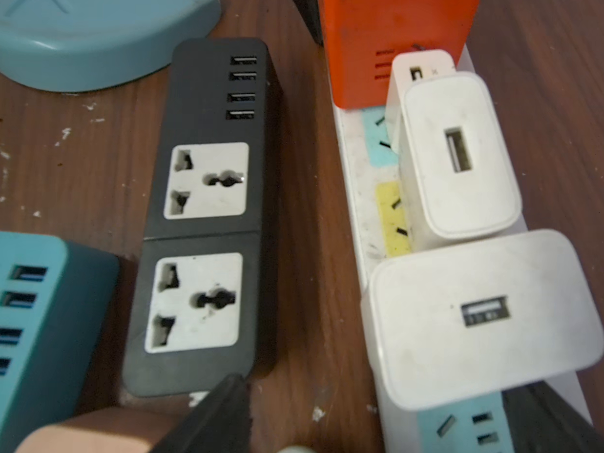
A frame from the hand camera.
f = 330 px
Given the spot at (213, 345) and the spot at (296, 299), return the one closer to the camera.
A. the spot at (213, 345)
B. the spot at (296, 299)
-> A. the spot at (213, 345)
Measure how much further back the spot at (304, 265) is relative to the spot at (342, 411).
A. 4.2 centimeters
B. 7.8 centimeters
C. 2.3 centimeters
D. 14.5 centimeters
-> C. 2.3 centimeters
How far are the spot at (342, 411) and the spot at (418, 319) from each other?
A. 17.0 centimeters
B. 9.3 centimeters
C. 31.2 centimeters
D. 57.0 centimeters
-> B. 9.3 centimeters
